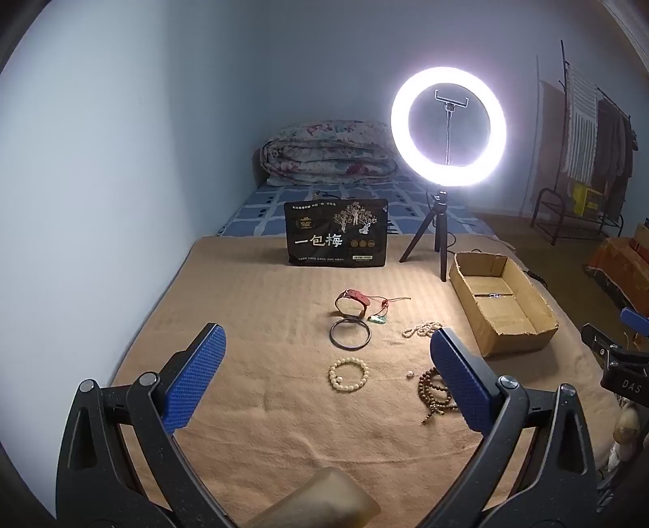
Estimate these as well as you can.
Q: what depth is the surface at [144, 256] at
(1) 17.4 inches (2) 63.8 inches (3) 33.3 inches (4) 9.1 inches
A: 1
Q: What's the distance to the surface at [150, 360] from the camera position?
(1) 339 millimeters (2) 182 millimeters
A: 1
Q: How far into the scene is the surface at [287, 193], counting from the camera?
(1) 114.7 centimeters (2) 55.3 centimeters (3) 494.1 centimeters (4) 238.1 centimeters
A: 1
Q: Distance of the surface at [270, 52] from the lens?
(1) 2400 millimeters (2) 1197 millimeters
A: 2
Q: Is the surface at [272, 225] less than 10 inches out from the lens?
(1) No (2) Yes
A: 1
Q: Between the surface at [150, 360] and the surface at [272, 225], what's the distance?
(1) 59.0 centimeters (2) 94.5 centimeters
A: 1
